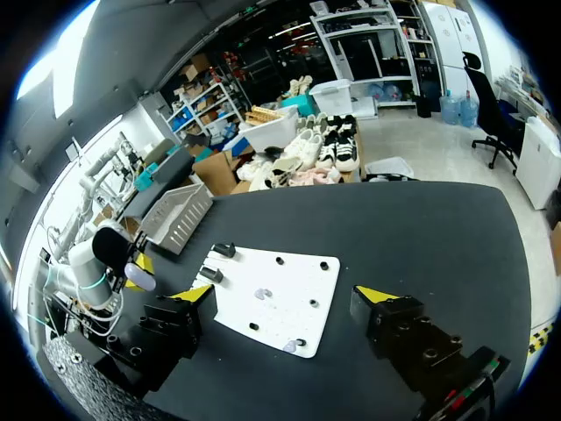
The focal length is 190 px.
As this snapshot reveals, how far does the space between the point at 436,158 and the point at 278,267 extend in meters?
1.88

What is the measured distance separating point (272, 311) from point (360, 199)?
265mm

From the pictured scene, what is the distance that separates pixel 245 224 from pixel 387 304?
1.306ft

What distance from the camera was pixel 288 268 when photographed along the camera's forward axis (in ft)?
0.99

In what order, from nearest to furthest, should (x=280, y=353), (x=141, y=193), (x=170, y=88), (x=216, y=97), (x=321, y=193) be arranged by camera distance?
(x=280, y=353), (x=321, y=193), (x=141, y=193), (x=216, y=97), (x=170, y=88)

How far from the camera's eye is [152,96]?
321.1 centimetres

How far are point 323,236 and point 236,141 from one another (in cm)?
218.5

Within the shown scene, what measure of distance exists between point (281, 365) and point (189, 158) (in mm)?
1598

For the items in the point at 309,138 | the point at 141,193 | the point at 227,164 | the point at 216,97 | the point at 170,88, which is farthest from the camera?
the point at 170,88

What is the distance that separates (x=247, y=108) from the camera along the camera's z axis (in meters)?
3.06

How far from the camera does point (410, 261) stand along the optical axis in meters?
0.23

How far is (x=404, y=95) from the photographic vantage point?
73.08 inches

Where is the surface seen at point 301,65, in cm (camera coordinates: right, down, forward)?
(30.0, -278.9, 245.8)

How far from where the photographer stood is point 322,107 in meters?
1.16

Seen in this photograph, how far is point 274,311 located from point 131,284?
22.9 cm

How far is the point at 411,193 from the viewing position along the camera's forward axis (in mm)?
300

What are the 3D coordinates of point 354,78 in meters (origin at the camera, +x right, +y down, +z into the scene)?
(1.029, -2.080, 1.981)

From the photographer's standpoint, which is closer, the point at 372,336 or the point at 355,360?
the point at 372,336

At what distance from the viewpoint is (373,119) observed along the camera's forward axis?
2154 millimetres

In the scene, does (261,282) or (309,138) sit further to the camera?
(309,138)

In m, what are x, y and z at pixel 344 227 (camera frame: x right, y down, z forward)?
(0.109, 0.013, 0.321)

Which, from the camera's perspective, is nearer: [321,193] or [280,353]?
[280,353]

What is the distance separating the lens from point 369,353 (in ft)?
0.56
